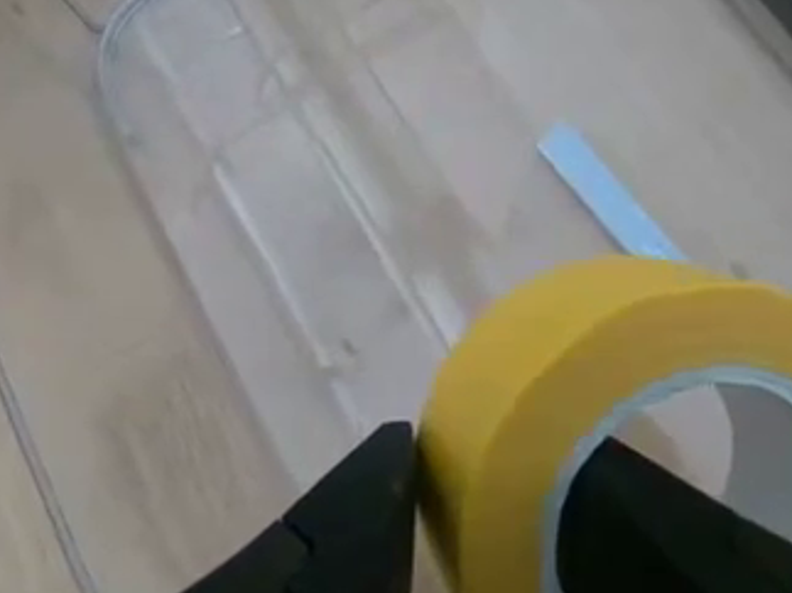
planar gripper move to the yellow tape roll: 1.3 cm to the right; 2.5 cm up
